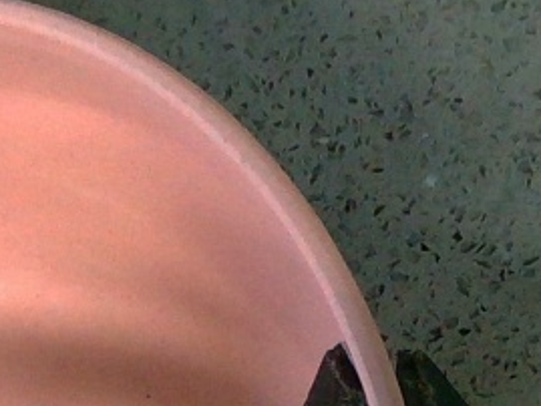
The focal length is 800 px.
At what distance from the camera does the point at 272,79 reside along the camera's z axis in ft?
0.56

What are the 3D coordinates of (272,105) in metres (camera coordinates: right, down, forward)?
(0.000, -0.021, 0.170)

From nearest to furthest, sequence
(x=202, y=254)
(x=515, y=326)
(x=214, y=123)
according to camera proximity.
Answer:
(x=214, y=123), (x=202, y=254), (x=515, y=326)

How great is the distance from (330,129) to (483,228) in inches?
1.45

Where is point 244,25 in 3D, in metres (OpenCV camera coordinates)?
(-0.006, -0.039, 0.176)

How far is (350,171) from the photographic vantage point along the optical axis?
16.3cm

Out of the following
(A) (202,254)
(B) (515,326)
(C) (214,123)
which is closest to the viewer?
(C) (214,123)

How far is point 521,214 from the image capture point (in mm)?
154

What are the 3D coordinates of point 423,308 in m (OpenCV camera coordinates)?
(0.029, 0.020, 0.154)

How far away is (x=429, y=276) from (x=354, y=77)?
4.4 centimetres

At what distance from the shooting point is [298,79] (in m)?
0.17

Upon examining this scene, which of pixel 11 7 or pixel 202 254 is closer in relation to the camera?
pixel 11 7

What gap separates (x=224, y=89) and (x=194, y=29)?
1.7 centimetres

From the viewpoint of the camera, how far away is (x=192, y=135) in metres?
0.09

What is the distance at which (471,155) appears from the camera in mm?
159

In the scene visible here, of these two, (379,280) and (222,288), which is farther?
(379,280)

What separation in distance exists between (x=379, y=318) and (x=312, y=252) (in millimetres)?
76

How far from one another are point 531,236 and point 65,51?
0.10 metres

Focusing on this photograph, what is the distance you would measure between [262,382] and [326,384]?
0.04 meters

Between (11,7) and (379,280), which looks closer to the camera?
(11,7)

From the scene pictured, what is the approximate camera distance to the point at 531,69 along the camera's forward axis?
6.33 inches

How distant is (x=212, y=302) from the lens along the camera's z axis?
12.3cm

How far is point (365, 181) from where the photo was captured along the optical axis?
162 mm
